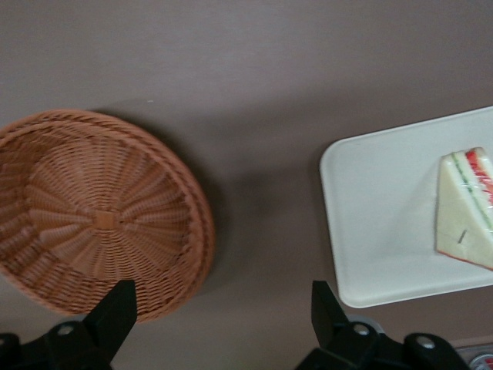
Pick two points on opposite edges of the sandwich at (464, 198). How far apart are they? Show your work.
True size ≈ 13.9 cm
Endpoints: (464, 152), (464, 260)
Size in the image = 260 - 152 = 108 px
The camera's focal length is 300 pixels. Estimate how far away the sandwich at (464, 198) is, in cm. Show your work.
Distance from the camera = focal length · true size / size in the image = 300 · 13.9 / 108 = 38.6 cm
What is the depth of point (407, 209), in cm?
40.4
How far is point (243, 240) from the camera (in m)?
0.424
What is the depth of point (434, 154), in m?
0.376
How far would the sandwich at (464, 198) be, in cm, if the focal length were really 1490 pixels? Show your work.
Distance from the camera = focal length · true size / size in the image = 1490 · 13.9 / 108 = 191.8 cm
